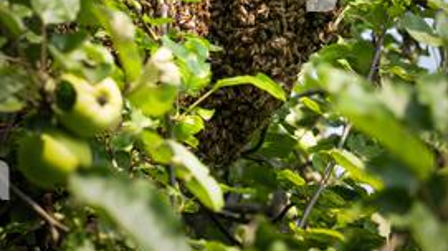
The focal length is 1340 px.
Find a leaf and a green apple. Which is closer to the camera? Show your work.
Leaf: pixel (136, 215), depth ≈ 90.0 cm
Green apple: pixel (52, 157), depth ≈ 101.8 cm
Depths: 90.0 < 101.8
Answer: leaf
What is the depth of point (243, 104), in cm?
152.3
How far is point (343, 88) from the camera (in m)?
0.91
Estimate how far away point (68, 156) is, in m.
1.02
